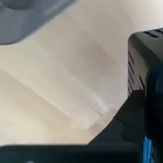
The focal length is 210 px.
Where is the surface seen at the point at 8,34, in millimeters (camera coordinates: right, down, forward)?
(-74, -50, 231)

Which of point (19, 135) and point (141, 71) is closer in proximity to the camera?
point (141, 71)

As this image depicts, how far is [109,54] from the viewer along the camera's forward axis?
9.85 inches

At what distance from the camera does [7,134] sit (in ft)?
0.91

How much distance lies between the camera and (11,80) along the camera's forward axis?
0.824 ft

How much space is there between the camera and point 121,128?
0.216 ft

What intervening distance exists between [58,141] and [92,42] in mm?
139

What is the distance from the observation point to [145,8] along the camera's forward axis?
0.762 ft

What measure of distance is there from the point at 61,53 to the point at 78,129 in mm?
107

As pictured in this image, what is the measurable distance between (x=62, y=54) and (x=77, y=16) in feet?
0.15

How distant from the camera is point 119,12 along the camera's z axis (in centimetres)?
23.2

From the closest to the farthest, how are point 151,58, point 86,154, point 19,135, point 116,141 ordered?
point 86,154 → point 116,141 → point 151,58 → point 19,135

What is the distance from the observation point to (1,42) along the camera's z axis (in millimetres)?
233

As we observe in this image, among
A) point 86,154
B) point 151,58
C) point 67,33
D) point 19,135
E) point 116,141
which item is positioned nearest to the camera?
point 86,154

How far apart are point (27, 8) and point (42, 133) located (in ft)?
0.50

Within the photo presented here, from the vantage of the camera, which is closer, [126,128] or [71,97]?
[126,128]

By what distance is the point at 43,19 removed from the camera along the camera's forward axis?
22.8 centimetres

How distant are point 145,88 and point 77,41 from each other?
0.16 m

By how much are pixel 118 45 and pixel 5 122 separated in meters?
0.16

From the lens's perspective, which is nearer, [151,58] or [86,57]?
[151,58]

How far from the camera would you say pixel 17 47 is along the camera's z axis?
23.7cm

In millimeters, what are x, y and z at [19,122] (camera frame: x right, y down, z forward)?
(-72, 49, 273)

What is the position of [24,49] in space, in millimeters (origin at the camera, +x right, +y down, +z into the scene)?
(-59, -35, 239)
